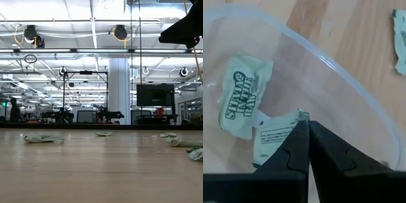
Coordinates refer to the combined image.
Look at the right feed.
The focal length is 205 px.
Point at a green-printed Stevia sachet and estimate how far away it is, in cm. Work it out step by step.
Location: (244, 94)
Edges: (231, 133), (253, 58)
Size in pixels = sqrt((253 - 231)**2 + (133 - 58)**2) = 78 px
Real size ~ 5.4 cm
Depth = focal length * real size / size in pixels = 205 * 5.4 / 78 = 14.2 cm
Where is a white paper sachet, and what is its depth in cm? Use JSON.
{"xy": [275, 141], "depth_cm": 11.9}
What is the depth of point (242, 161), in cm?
14.2
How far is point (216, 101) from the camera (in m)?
0.139
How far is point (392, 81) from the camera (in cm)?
17.6
